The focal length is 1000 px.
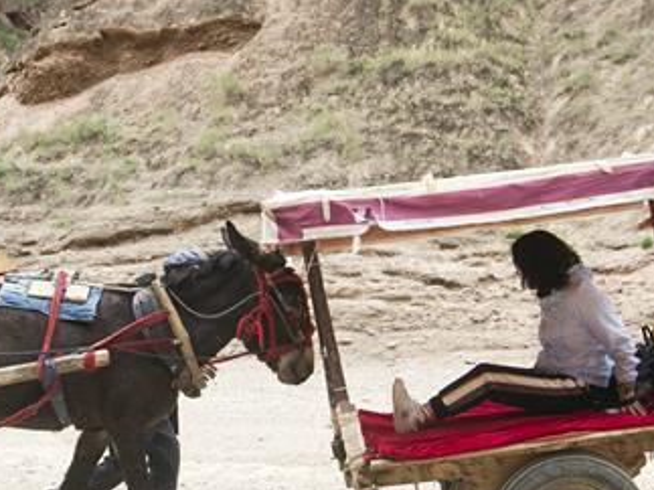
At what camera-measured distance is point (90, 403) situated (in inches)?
229

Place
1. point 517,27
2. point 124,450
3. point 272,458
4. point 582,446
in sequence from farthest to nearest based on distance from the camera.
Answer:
point 517,27, point 272,458, point 124,450, point 582,446

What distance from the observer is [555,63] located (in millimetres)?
20686

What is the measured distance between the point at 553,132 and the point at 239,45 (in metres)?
7.37

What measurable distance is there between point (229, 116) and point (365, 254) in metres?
5.96

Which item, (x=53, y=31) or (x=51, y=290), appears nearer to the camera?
(x=51, y=290)

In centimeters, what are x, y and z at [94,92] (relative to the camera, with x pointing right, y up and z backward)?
(-509, 333, -2278)

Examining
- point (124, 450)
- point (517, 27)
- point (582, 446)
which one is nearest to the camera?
point (582, 446)

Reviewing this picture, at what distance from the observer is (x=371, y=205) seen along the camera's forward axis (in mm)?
4870

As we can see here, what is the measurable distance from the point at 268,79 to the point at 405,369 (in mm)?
9738

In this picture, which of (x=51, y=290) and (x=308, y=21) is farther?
(x=308, y=21)

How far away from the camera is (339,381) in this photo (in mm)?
5226

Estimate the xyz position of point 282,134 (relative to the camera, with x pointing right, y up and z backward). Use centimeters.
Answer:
(-82, 211, -1964)

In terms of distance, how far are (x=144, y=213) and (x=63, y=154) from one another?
374 centimetres

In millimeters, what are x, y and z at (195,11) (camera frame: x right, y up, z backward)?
(-2864, 5138, -22837)

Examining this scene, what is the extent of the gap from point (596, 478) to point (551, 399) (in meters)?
0.49

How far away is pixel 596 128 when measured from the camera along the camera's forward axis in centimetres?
1851

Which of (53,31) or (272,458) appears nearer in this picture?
(272,458)

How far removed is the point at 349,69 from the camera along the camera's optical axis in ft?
68.5

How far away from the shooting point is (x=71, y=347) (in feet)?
19.3

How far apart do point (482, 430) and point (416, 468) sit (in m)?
0.42

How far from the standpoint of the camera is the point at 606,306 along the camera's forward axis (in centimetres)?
505

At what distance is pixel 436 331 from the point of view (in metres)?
14.2
